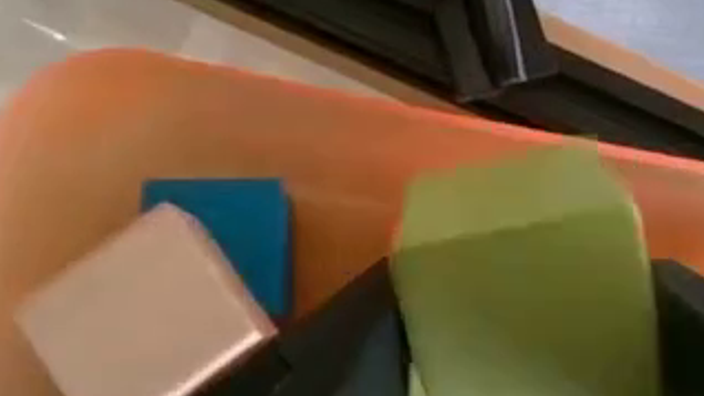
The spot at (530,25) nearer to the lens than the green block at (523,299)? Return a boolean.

False

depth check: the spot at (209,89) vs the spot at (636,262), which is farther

My answer is the spot at (209,89).

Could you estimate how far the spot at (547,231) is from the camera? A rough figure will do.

That's 85 millimeters.

